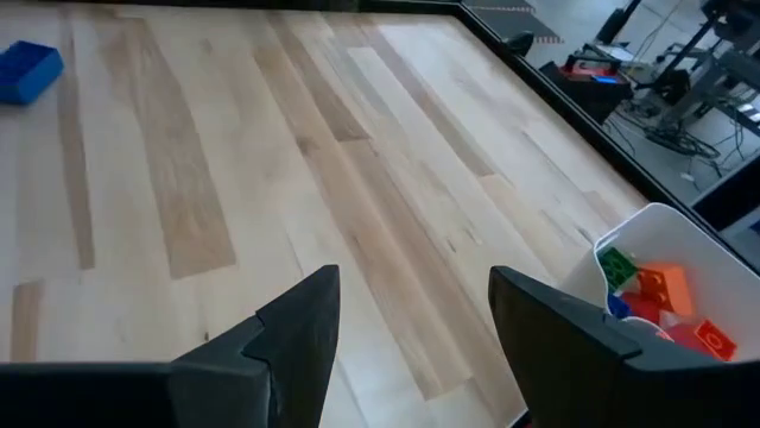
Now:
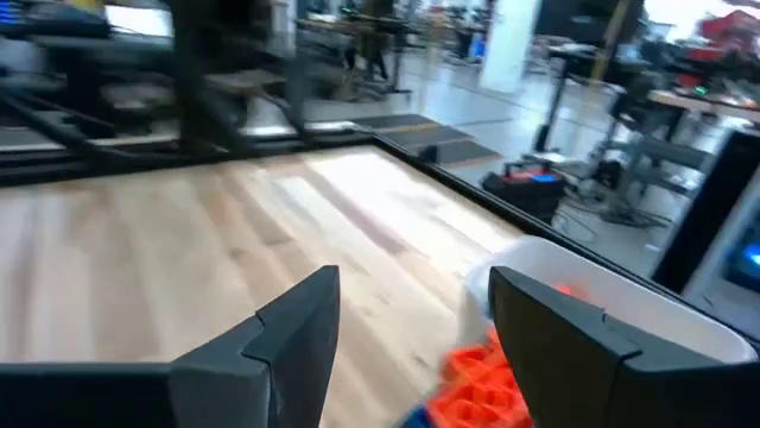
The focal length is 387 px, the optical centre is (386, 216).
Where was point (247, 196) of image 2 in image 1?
[312, 65]
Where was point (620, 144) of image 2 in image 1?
[698, 51]
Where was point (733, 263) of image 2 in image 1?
out of view
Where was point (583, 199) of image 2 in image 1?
[634, 109]
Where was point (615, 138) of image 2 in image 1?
[696, 43]
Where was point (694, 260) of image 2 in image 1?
[739, 209]
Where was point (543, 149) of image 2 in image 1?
[611, 41]
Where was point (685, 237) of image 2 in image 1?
[744, 179]
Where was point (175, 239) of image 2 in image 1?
[233, 112]
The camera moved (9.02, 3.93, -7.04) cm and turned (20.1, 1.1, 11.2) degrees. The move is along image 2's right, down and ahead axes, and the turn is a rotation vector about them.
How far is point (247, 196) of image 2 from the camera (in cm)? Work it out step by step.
Match in image 1: (312, 65)
Lens distortion: small
Corrected for the turn = (312, 65) rotated by (-20.1, -1.1, -11.2) degrees = (296, 223)
Shift in x = 296 - 247 = 49 px
Pixels from centre = 296 - 386 = -90 px
Depth = (focal length * move right - pixels from centre * move ahead) / shift = (387 * 9.02 - (-90) * (-7.04)) / 49 = (3490.74 - 633.6) / 49 = 2857.14 / 49 = 58.3 cm
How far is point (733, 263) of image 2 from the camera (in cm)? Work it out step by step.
Match in image 1: out of view, so can't triangulate
Estimated depth ≈ 203.7 cm
